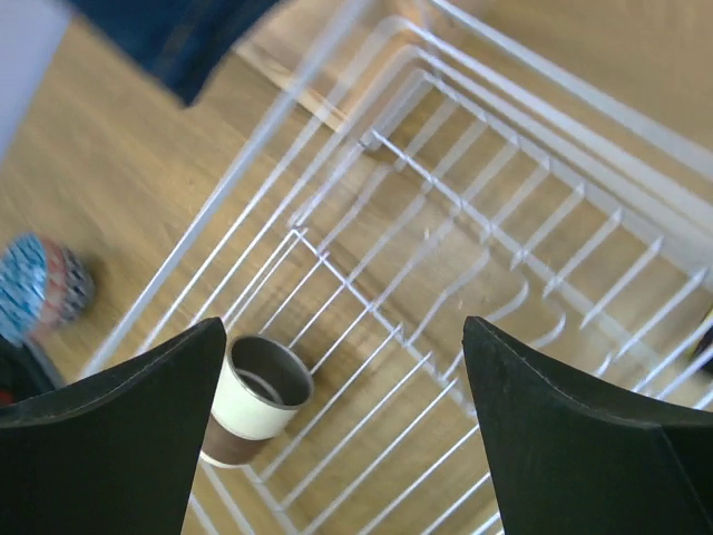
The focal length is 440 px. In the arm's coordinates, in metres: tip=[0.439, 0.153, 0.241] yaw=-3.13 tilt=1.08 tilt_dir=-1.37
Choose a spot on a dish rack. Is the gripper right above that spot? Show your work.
Dish rack: pixel (350, 242)
Going straight down, the gripper lands at: (446, 337)
Gap right in the image ≈ -0.082 m
Gap up in the image ≈ 0.087 m
Image right, in the arm's axes = (cos(yaw), sin(yaw)) = (cos(-3.13), sin(-3.13)) = (-1.000, -0.012)
Image up, in the arm's axes = (-sin(yaw), cos(yaw)) = (0.012, -1.000)
Move = gap right × image right + gap up × image up = -0.082 × (-1.000, -0.012) + 0.087 × (0.012, -1.000) = (0.083, -0.086) m
New position = tip + move = (0.439, 0.153) + (0.083, -0.086) = (0.522, 0.067) m
Length of the move = √(0.083² + (-0.086)²) = 0.120 m
Lined up (within 0.02 m)? 0.120 ≥ 0.02, so no
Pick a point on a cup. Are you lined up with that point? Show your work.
Cup: pixel (265, 383)
Going straight down, the gripper lands at: (446, 337)
Gap right in the image ≈ -0.138 m
Gap up in the image ≈ -0.034 m
Image right, in the arm's axes = (cos(yaw), sin(yaw)) = (cos(-3.13), sin(-3.13)) = (-1.000, -0.012)
Image up, in the arm's axes = (-sin(yaw), cos(yaw)) = (0.012, -1.000)
Move = gap right × image right + gap up × image up = -0.138 × (-1.000, -0.012) + (-0.034) × (0.012, -1.000) = (0.138, 0.036) m
New position = tip + move = (0.439, 0.153) + (0.138, 0.036) = (0.577, 0.189) m
Length of the move = √(0.138² + 0.036²) = 0.143 m
Lined up (within 0.02 m)? 0.143 ≥ 0.02, so no
